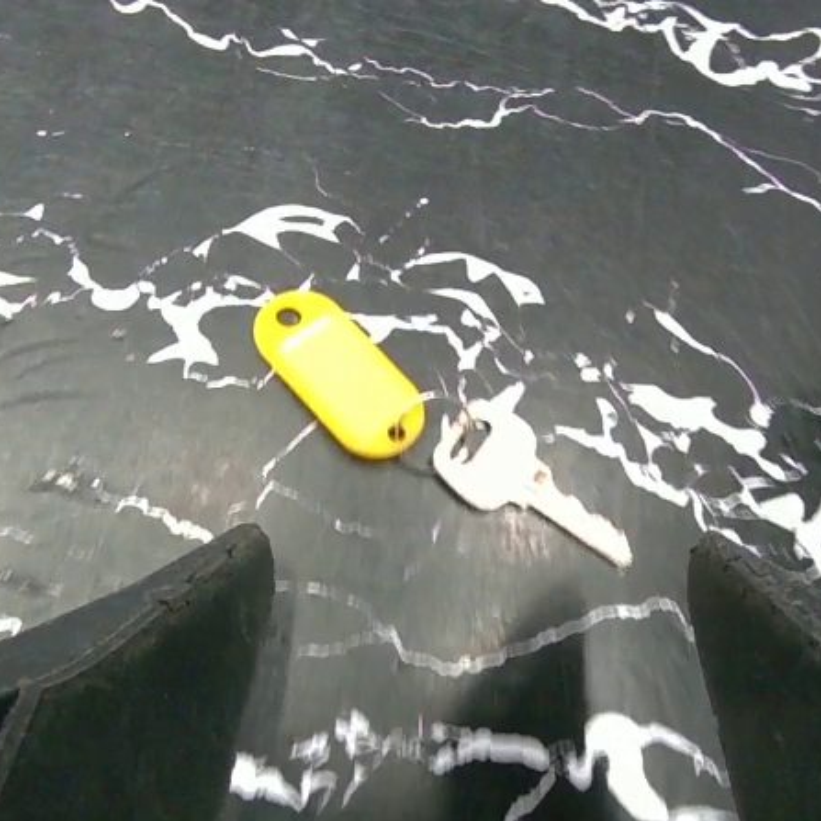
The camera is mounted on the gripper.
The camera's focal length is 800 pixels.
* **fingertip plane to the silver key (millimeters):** 34
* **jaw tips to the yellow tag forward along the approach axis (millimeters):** 55
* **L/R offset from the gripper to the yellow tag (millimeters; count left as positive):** 38
